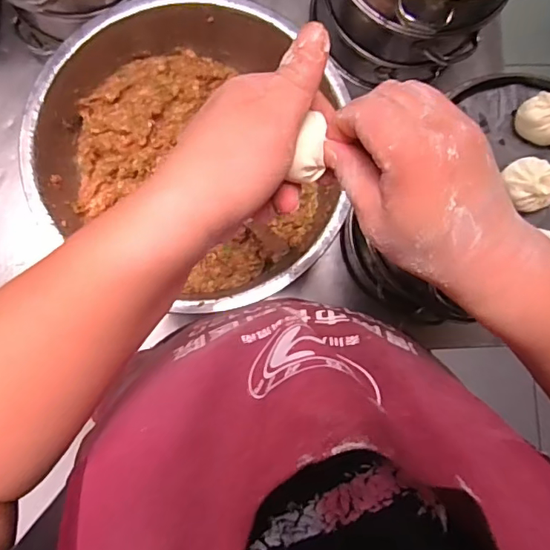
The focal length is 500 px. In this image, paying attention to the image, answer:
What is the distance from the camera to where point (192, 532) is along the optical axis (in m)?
0.196

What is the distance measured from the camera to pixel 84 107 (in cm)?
57.6

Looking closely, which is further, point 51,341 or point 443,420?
point 443,420

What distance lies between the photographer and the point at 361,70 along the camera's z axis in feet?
1.948

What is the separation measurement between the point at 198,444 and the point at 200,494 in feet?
0.108

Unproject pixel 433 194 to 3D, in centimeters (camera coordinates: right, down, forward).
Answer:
(7.6, -3.9, 23.9)

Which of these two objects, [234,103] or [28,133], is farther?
[28,133]

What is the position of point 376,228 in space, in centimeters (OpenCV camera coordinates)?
(5.4, -2.5, 26.6)

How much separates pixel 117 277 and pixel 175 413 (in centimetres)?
8.7

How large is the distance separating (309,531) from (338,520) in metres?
0.017

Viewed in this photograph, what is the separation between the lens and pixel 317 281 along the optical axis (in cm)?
64.2

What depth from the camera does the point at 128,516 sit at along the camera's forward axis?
20.6 centimetres

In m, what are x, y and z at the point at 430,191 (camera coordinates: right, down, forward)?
(0.074, -0.040, 0.239)

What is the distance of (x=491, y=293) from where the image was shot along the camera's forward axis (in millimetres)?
262

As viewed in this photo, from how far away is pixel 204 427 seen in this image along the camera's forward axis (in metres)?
0.258

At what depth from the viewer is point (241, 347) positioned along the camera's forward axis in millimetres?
334

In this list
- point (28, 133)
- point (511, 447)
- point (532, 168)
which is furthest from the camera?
point (28, 133)

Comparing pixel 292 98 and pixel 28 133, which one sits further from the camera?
pixel 28 133

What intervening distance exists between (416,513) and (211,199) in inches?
6.82

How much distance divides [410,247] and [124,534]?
0.183m

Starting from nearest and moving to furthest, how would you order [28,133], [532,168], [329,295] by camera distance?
[532,168]
[28,133]
[329,295]

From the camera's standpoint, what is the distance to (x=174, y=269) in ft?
0.833

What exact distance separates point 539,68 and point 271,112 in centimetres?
189.5
